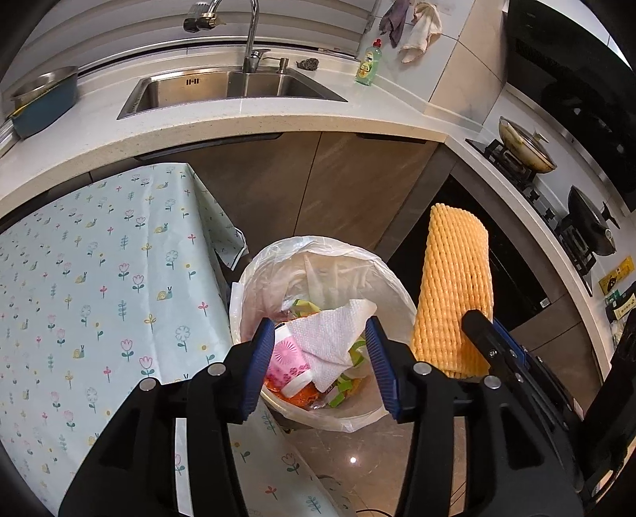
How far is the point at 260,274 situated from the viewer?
307 mm

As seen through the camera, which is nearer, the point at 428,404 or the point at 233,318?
the point at 428,404

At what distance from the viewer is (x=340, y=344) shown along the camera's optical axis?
30.9cm

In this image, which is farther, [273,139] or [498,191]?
[498,191]

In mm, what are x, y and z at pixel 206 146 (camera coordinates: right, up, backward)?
(-209, 208, -387)

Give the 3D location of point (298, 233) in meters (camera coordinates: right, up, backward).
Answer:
(-0.066, 0.083, -0.804)

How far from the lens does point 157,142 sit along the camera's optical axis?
32.4 cm

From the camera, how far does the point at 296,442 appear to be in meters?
0.73

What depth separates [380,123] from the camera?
1.777 feet

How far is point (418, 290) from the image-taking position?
1.08 metres

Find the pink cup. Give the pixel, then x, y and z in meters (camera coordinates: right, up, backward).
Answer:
(284, 360), at (-0.047, -0.140, -0.314)

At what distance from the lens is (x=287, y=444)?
181 millimetres

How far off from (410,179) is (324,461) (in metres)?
1.14

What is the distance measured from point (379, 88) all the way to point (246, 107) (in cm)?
72.9

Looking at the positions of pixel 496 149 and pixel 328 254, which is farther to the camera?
pixel 496 149

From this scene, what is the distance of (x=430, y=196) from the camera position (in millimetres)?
870

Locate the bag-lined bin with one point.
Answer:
(278, 259)

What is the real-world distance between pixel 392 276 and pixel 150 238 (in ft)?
1.12

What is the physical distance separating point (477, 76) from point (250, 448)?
4.292ft
